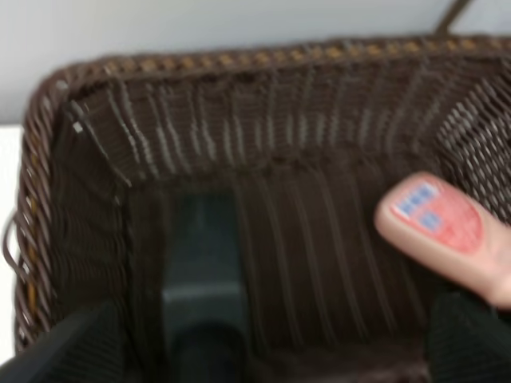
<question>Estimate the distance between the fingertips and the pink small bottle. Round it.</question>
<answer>19 centimetres</answer>
